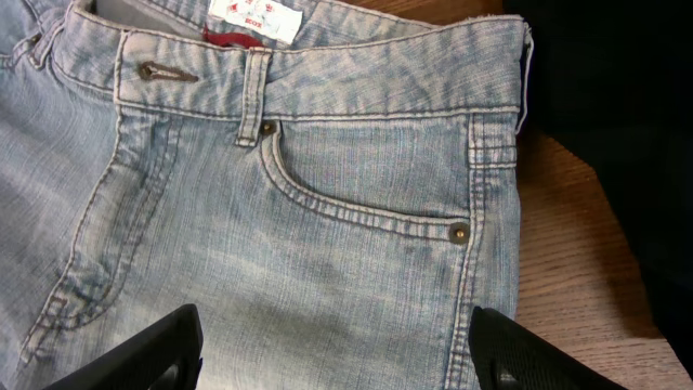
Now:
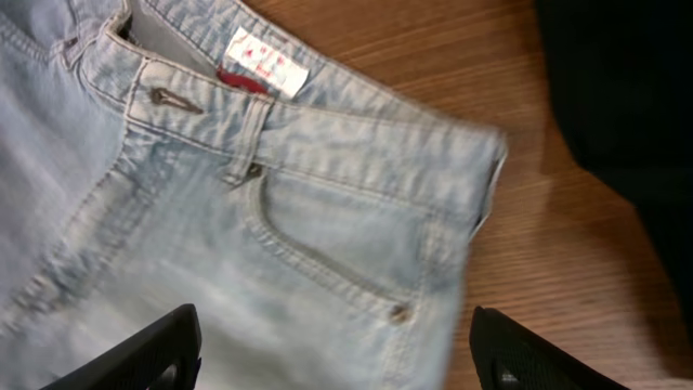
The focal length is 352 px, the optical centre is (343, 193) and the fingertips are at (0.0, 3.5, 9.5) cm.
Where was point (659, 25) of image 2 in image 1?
out of view
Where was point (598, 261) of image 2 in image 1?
[560, 228]
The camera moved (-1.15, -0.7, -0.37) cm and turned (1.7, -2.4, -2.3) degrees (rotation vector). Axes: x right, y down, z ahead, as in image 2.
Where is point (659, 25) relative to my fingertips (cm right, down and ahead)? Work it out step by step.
Match in image 1: out of view, so can't triangulate
Depth by eye ~ 13.6 cm
Right of the camera ~ 12.4 cm
Down from the camera ~ -6.6 cm
Offset = (right, down, depth) - fingertips = (12.4, -6.6, 13.6) - (0.0, 3.5, 9.5) = (12.4, -10.1, 4.1) cm
Between the fingers? no
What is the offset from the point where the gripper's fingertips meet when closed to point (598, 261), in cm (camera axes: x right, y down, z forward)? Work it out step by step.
Match in image 1: (560, 228)
Lens distortion: small
Without the rotation = (560, 228) rotated by (-1.7, 2.4, 2.3) degrees = (580, 249)
Parallax in x = 580 - 598 = -18 px
Pixels from centre = 580 - 343 = 237 px
Depth = (focal length * move right - pixels from centre * move ahead) / parallax = (352 * (-1.15) - 237 * (-0.37)) / (-18) = (-404.8 - (-87.69)) / (-18) = -317.11 / (-18) = 17.6 cm
Right of the camera ~ 12.9 cm
Down from the camera ~ 3.4 cm
Offset = (right, down, depth) - fingertips = (12.9, 3.4, 17.6) - (0.0, 3.5, 9.5) = (12.9, -0.1, 8.1) cm
Between the fingers? no
